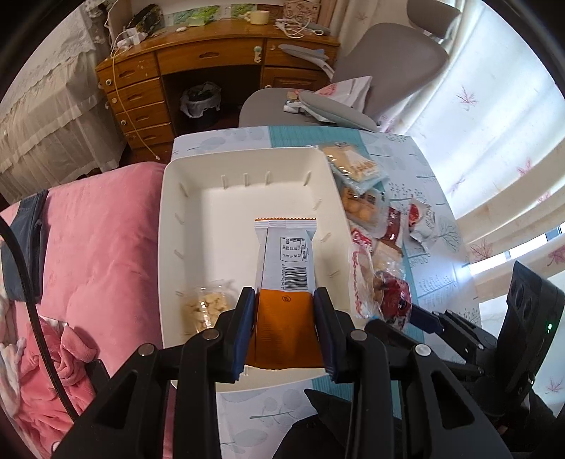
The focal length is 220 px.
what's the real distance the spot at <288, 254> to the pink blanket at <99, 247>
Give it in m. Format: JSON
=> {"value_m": 0.554}
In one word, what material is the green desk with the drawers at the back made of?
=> Wood; it's brown.
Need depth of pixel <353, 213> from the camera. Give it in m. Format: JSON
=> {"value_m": 0.355}
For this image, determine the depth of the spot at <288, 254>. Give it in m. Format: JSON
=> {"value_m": 0.146}
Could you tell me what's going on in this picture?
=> A black gripper holds a packet over a white bin on a table scattered with other packaged items, with a pink-covered surface to the left and a desk and chair behind.
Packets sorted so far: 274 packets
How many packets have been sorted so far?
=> 274 packets
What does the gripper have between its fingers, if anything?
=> An orange and white packet.
